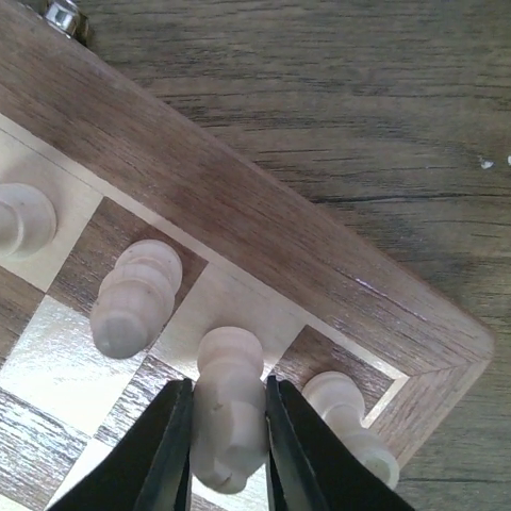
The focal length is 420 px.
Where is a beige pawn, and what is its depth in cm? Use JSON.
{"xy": [333, 394], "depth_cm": 10.5}
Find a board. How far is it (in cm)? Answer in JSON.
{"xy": [4, 404], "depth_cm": 11.2}
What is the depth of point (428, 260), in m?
0.133
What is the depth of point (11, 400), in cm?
11.2
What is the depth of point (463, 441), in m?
0.149
